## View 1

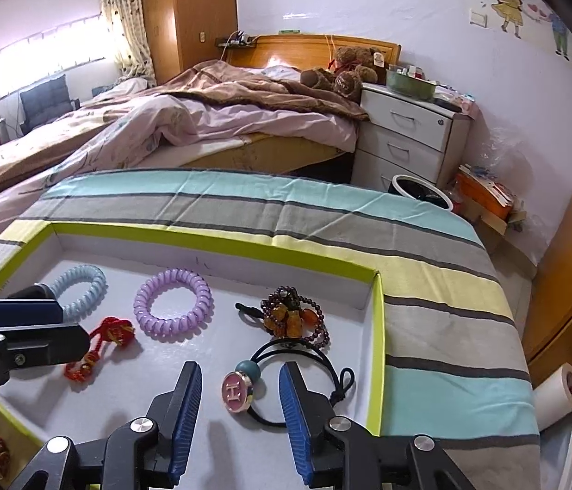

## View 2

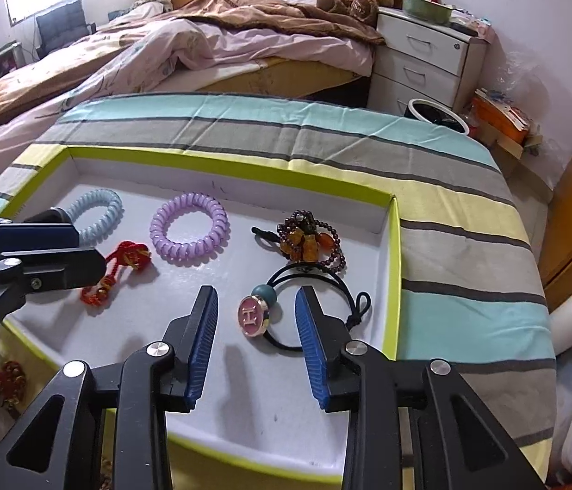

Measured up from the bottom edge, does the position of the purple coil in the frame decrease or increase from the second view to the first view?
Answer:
decrease
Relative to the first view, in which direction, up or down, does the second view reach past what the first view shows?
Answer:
down
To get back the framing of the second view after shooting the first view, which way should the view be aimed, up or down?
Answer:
down
